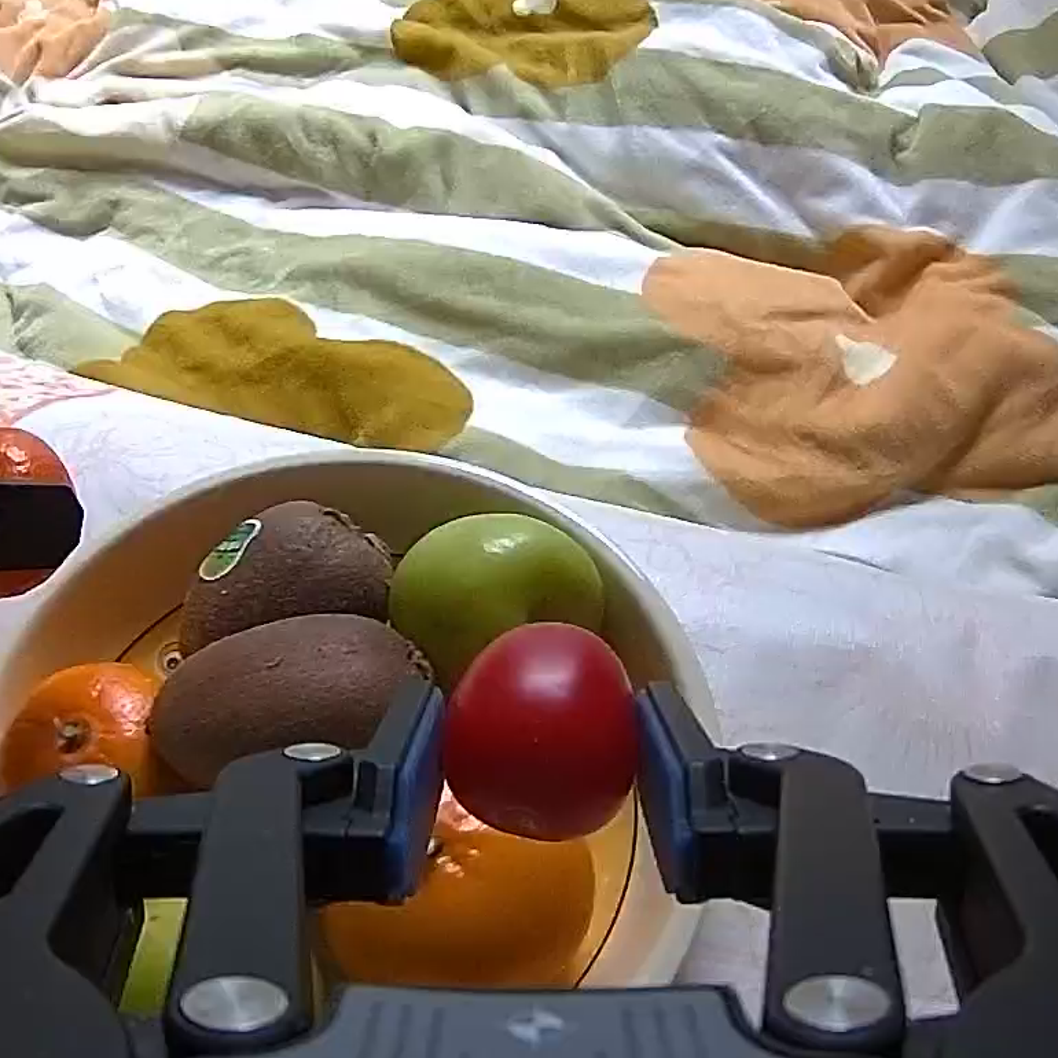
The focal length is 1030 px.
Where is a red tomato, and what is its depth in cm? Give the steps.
Pixel: (543, 720)
Edge pixels: (539, 624), (539, 838)
Apparent size = 838 − 624 = 214 px
Real size ≈ 2.9 cm
Depth = focal length × real size / apparent size = 1030 × 2.9 / 214 = 14.0 cm
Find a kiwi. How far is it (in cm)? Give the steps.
Pixel: (298, 558)
Edge pixels: (188, 587), (387, 550)
Apparent size = √((387 − 188)² + (587 − 550)²) = 202 px
Real size ≈ 5.4 cm
Depth = focal length × real size / apparent size = 1030 × 5.4 / 202 = 27.5 cm
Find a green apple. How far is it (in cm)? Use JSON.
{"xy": [482, 577], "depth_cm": 24.1}
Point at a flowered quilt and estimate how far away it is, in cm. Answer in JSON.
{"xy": [917, 254], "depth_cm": 64.4}
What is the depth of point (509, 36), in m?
0.822
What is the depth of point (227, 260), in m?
0.718
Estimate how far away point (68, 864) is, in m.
0.073
